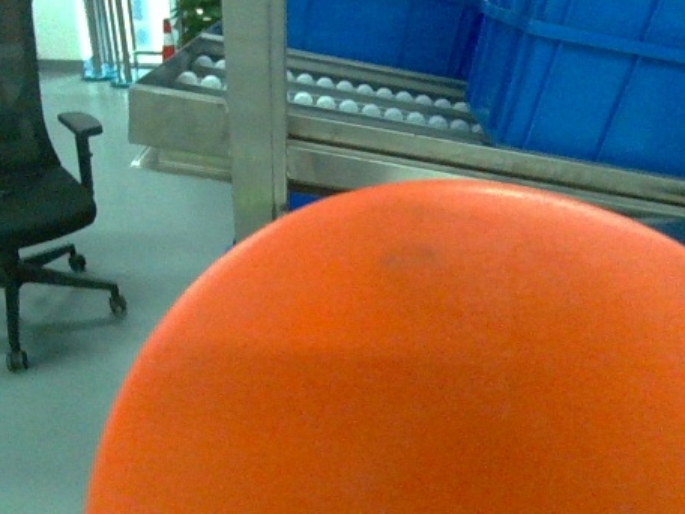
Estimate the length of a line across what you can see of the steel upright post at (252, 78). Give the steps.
True span ≈ 6.5 cm
Edge pixels: (225, 78), (285, 78)
Apparent span = 285 − 225 = 60 px
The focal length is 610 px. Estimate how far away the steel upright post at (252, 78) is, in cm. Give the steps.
Depth = focal length × true span / apparent span = 610 × 6.5 / 60 = 66.1 cm
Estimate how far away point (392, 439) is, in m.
0.064
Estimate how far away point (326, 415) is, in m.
0.067
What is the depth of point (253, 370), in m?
0.070
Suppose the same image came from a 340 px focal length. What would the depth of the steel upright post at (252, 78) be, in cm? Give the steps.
Depth = focal length × true span / apparent span = 340 × 6.5 / 60 = 36.8 cm
